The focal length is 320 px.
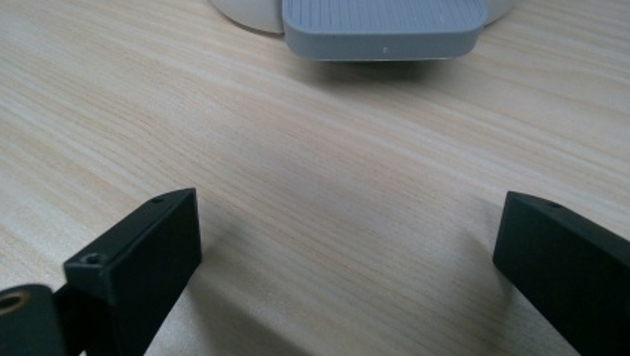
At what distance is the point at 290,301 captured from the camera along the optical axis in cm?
9.4

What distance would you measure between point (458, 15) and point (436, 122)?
3.7cm

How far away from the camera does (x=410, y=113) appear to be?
0.13 metres

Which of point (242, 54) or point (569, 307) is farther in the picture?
point (242, 54)

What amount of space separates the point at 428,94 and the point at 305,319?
0.318ft

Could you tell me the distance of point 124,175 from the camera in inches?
4.45

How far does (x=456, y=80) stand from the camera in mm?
134

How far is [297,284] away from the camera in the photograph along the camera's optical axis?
9.6cm

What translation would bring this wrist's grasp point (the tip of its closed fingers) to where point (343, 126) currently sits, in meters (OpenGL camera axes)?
(0.002, 0.026, -0.010)

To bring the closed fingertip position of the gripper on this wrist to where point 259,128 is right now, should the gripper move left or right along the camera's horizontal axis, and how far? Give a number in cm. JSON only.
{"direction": "left", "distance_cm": 3.0}

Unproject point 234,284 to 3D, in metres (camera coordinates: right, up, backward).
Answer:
(-0.024, -0.032, -0.096)

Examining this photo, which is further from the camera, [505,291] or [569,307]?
[505,291]

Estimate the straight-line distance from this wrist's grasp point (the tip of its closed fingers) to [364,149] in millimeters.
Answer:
20

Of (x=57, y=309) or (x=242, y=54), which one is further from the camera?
(x=242, y=54)

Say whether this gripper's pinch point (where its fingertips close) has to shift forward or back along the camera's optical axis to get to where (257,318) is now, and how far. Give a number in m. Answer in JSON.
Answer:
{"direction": "back", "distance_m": 0.020}

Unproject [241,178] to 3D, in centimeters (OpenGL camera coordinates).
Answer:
(-2.5, 0.0, -11.3)

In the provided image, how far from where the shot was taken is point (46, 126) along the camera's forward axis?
4.83 inches

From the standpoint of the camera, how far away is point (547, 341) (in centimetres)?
8.9

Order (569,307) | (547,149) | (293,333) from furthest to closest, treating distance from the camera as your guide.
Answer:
(547,149)
(293,333)
(569,307)

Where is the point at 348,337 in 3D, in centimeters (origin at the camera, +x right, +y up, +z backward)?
(0.9, -4.5, -9.0)

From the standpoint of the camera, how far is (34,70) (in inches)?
5.35

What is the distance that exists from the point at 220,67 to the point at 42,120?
2.80 inches

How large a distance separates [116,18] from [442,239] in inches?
6.75

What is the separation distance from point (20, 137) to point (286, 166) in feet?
0.33

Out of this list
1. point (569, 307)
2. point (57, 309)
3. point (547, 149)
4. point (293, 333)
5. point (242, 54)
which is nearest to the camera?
point (57, 309)

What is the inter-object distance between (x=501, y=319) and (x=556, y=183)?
0.05 metres

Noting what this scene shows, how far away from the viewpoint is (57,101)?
0.13 meters
